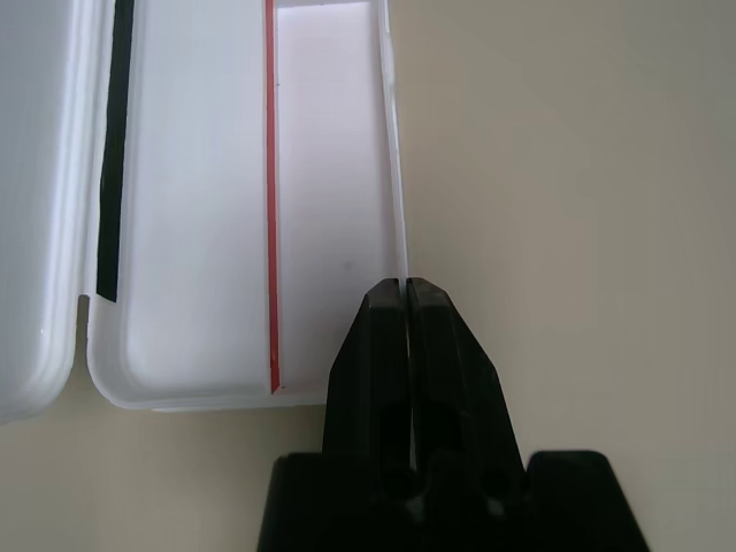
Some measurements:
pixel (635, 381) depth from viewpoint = 11.8 cm
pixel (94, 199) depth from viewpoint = 12.9 cm
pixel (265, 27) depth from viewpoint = 14.8 cm
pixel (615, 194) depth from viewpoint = 12.9 cm
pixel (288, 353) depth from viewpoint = 12.6 cm
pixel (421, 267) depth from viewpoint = 13.1 cm
